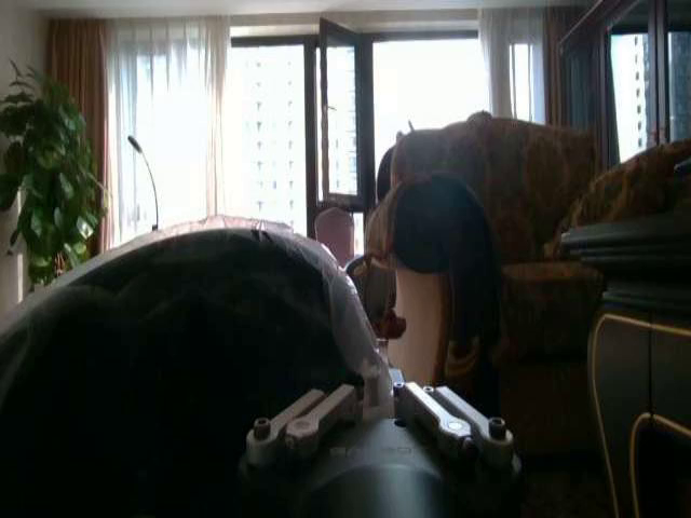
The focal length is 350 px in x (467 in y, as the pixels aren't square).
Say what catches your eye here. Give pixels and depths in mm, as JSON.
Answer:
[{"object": "bin", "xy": [185, 355], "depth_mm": 247}]

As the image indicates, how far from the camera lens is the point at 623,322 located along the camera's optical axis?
50.0 cm

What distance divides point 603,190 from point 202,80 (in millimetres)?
3267

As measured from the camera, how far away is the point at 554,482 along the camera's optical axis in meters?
0.948

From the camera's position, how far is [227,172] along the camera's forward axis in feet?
10.915

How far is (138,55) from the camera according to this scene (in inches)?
132.20

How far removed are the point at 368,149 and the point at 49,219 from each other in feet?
8.723

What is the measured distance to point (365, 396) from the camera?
209 mm

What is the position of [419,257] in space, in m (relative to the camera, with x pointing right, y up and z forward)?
(0.199, 0.018, 0.968)

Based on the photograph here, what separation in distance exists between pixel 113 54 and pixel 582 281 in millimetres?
4008

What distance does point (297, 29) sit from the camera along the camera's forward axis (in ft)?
11.580

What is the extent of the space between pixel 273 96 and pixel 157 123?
111.6 cm

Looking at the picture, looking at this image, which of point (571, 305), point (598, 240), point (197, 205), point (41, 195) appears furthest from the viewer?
point (197, 205)

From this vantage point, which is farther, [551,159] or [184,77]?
[184,77]

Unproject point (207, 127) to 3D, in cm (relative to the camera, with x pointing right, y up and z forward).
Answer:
(-130.8, 97.7, 332.1)

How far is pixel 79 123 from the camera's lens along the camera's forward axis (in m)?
2.667

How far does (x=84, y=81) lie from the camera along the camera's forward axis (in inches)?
127.24

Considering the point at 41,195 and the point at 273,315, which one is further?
the point at 41,195
